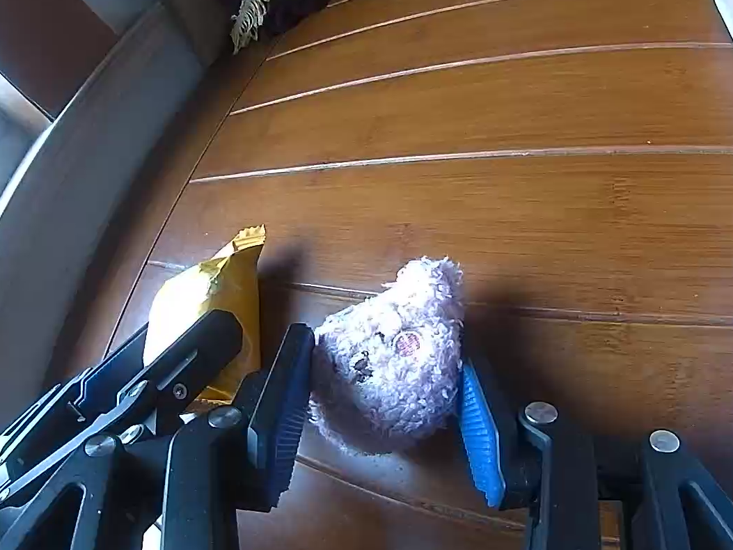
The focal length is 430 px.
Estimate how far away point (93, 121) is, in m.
0.294
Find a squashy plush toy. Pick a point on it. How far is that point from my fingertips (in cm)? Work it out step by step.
Where the fingertips would meet: pixel (378, 341), depth ≈ 12.9 cm
Squashy plush toy: pixel (392, 358), depth ≈ 9.8 cm
Ahead = object depth − fingertip depth = 9.8 − 12.9 = -3.1 cm
Right of the fingertips ≈ 0.3 cm
Down from the fingertips ≈ -0.5 cm
Straight-line distance = √(ahead² + right² + down²) = √((-3.1)² + 0.3² + (-0.5)²) = 3.2 cm
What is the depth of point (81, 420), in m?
0.132
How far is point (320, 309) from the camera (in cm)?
16.1
